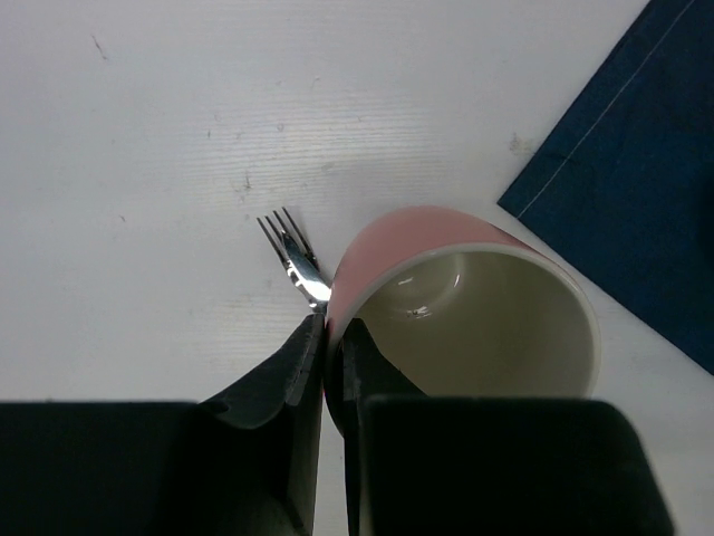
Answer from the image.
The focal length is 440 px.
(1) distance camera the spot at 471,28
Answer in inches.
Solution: 11.2 in
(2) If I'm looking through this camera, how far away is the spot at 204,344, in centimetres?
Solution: 33.4 cm
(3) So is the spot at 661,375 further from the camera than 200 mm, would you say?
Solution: yes
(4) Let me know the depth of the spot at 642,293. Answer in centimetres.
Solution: 31.8 cm
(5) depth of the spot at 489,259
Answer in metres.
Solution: 0.191 m
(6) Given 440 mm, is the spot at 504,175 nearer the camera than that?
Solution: yes
